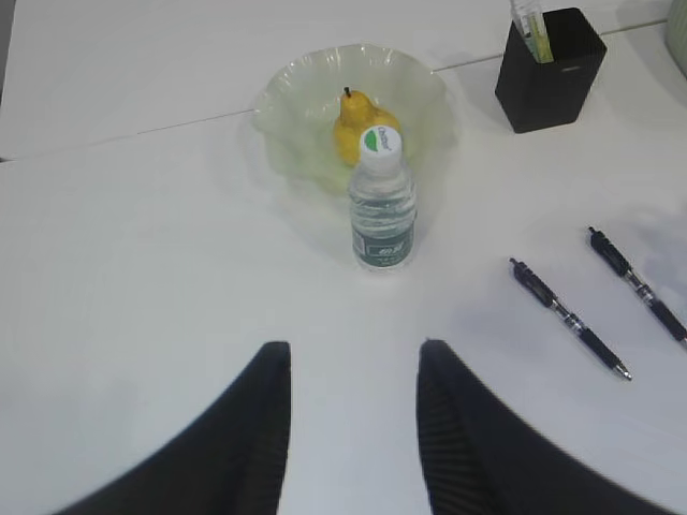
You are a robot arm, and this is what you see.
The lateral correction needed for the bottle at (x=382, y=187) is to the right.
Laterally, the pear lies away from the gripper tips by 1 cm to the right.
